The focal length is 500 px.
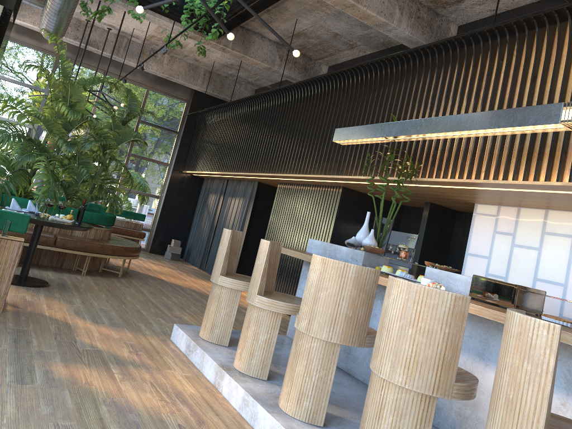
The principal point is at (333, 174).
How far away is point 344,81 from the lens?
270 inches

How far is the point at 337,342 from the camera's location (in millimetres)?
2970

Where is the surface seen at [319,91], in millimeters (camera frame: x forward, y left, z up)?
(7355, 202, 1238)

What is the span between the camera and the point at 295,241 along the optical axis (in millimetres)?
7833

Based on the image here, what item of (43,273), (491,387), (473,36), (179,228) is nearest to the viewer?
(491,387)

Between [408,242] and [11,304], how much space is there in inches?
180

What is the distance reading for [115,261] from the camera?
29.3 ft

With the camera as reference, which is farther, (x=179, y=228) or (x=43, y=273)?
(x=179, y=228)

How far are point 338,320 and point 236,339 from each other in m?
1.95

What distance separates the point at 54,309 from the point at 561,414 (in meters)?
4.37

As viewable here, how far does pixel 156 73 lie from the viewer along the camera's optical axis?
11121 mm

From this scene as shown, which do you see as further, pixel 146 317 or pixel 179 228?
pixel 179 228

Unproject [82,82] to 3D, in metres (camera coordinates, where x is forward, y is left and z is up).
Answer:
(8.24, 4.17, 1.53)

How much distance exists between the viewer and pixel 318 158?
7001 millimetres

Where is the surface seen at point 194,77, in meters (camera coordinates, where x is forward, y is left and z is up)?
(11.47, 3.22, 2.25)

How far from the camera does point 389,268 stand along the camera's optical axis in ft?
13.9

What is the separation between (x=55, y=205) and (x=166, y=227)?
5140 mm

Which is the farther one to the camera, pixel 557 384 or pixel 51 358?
pixel 51 358

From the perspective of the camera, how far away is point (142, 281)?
24.5ft

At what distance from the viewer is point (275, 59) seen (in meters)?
8.88

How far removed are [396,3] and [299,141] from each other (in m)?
2.49

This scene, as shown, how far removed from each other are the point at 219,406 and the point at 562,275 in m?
3.29

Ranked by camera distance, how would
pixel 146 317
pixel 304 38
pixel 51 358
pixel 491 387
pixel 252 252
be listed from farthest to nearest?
1. pixel 252 252
2. pixel 304 38
3. pixel 146 317
4. pixel 51 358
5. pixel 491 387
